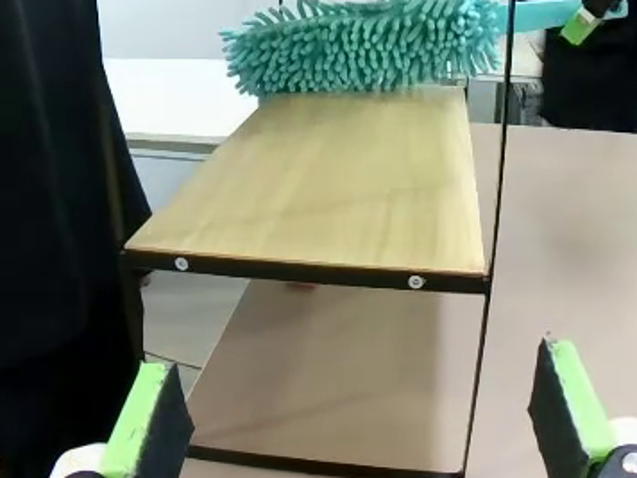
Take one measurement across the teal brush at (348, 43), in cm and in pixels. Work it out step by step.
Actual span ≈ 29.3 cm
Endpoints: (228, 58), (505, 25)
Span in pixels = √((505 - 228)² + (58 - 25)²) = 279 px
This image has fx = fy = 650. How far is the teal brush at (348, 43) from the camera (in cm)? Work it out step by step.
Distance from the camera = focal length × actual span / span in pixels = 650 × 29.3 / 279 = 68.3 cm
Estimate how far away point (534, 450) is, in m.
0.40
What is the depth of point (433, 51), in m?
0.65
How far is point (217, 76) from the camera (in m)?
1.47
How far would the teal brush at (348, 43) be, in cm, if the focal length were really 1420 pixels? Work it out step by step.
Distance from the camera = focal length × actual span / span in pixels = 1420 × 29.3 / 279 = 149.1 cm
